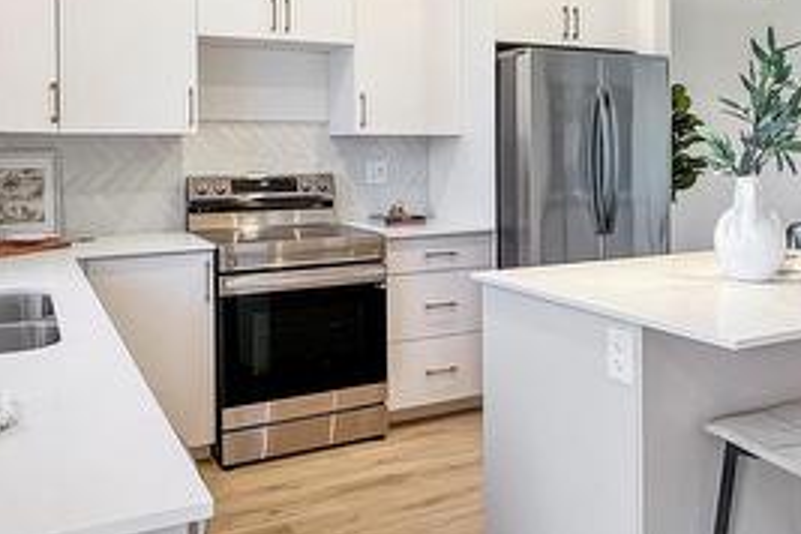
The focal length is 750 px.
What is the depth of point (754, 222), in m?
2.020
